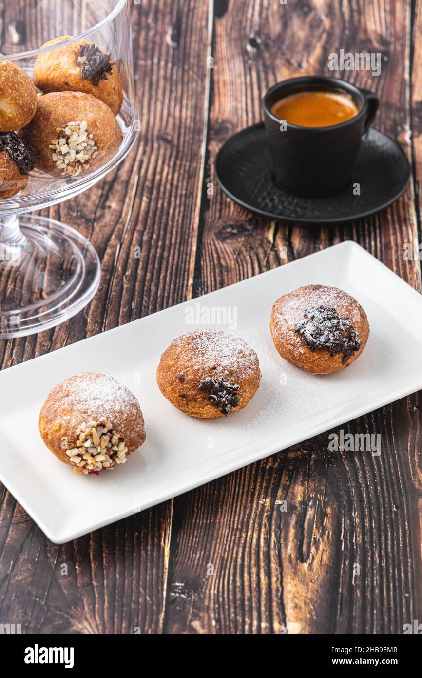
nearer of the black espresso cup and the doughnut with jam filling at <208, 373>: the doughnut with jam filling
nearer of the fried dough ball at <91, 422> and point <333, 169>: the fried dough ball at <91, 422>
nearer of the black saucer and point <359, 454>: point <359, 454>
